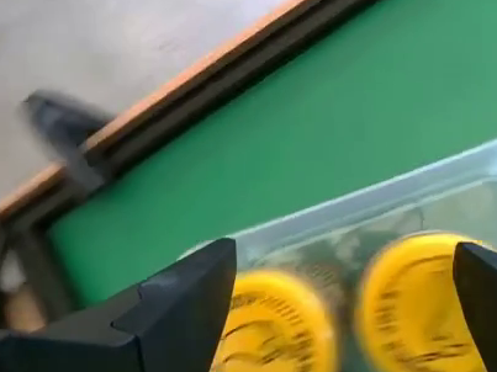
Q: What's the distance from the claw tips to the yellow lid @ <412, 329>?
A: 31 mm
